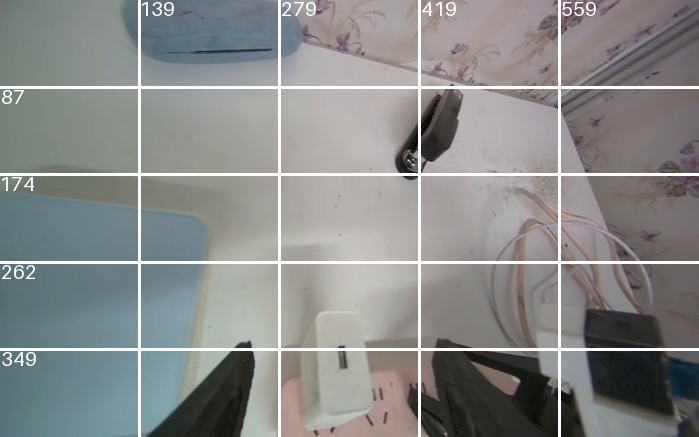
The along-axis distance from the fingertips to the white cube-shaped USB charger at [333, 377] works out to 2.3 centimeters.
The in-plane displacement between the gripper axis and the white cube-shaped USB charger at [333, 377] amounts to 0.7 centimeters to the left and 5.2 centimeters down.
